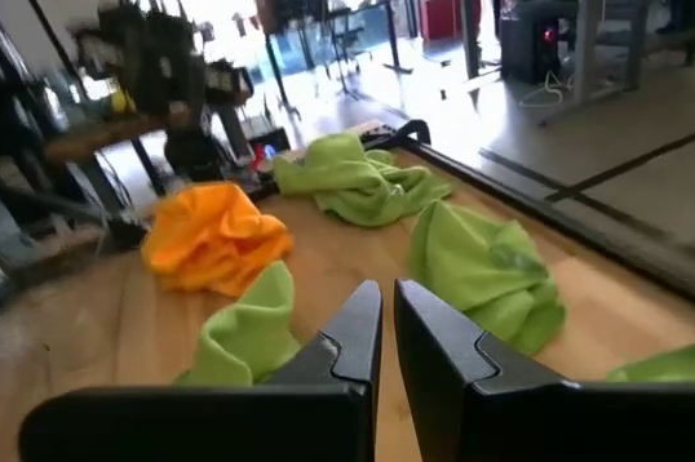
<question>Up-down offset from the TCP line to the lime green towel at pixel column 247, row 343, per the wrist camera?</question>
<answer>down 0.161m</answer>
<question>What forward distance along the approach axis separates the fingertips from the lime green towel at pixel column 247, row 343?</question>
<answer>roughly 0.204m</answer>
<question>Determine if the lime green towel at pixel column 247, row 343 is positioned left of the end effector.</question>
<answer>yes</answer>
